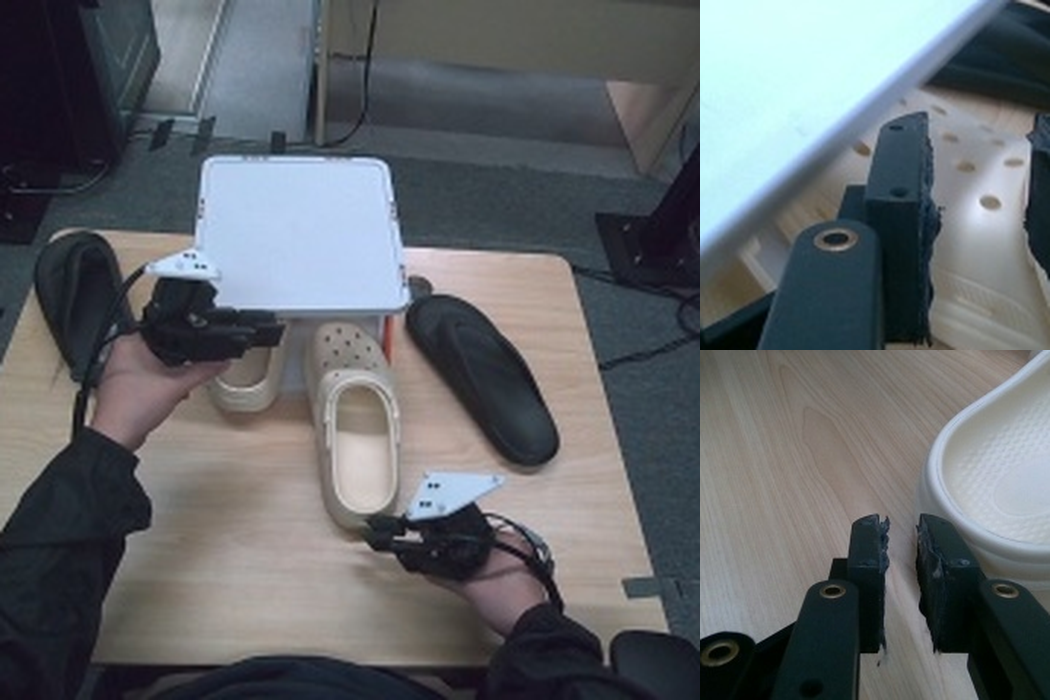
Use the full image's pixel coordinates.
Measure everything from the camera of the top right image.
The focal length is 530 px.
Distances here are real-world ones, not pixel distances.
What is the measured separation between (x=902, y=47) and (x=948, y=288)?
0.15 m

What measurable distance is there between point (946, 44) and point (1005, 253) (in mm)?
127

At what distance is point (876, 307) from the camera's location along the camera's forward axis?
0.06 meters

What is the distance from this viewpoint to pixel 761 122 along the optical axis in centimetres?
11.0

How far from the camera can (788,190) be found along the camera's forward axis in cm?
10.5

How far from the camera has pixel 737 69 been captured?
119 mm

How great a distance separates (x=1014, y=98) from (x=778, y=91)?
0.925ft

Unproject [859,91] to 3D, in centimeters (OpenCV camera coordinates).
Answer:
(-0.3, -1.9, 11.8)

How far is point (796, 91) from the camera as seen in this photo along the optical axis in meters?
0.12

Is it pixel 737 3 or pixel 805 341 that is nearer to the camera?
pixel 805 341

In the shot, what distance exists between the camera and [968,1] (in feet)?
0.48

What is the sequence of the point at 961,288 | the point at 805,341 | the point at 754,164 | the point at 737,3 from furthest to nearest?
the point at 961,288, the point at 737,3, the point at 754,164, the point at 805,341

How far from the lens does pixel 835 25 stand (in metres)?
0.13

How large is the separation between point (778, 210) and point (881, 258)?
0.125 feet

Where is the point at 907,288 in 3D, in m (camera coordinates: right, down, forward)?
(0.005, 0.017, 0.080)

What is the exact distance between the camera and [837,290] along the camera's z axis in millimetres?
65

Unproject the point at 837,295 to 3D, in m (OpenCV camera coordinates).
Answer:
(-0.004, 0.014, 0.064)

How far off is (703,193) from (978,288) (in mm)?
170

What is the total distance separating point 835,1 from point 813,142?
50 millimetres

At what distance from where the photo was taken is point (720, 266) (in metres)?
0.10

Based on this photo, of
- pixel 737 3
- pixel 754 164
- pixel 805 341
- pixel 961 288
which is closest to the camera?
pixel 805 341

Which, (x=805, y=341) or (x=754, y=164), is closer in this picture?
(x=805, y=341)
